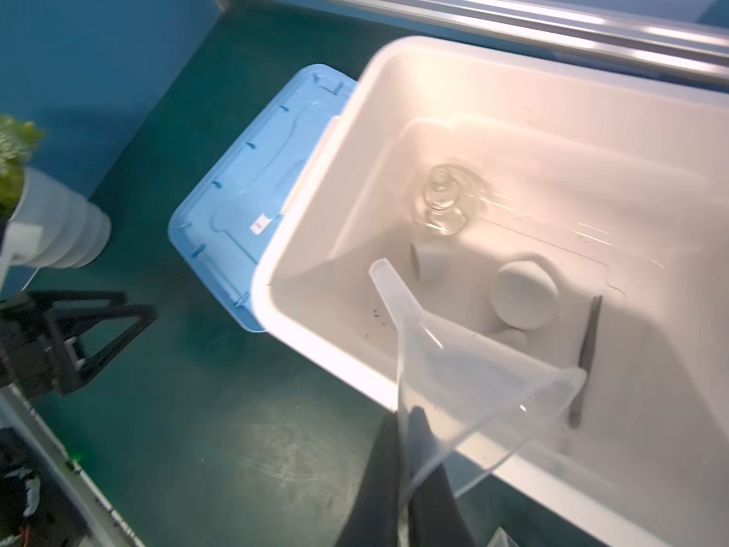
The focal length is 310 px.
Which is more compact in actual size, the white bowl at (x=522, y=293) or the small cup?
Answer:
The small cup.
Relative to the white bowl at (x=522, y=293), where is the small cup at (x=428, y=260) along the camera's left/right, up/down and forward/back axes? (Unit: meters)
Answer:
Left: 0.098 m, up: 0.032 m and forward: 0.008 m.
